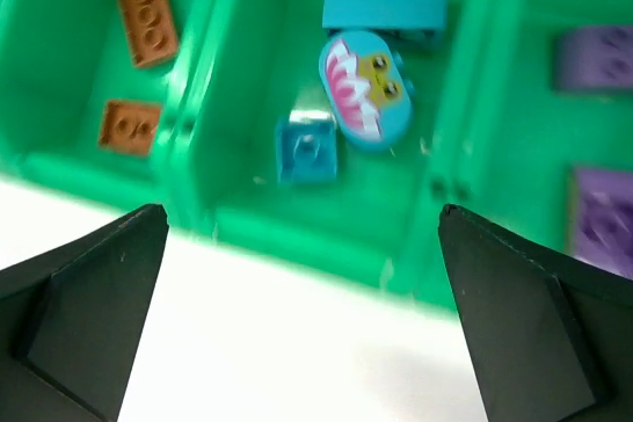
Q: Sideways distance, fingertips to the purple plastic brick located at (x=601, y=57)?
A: right 150 mm
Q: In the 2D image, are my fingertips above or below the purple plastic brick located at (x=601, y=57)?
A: below
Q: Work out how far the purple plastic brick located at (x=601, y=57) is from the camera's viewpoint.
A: 227 mm
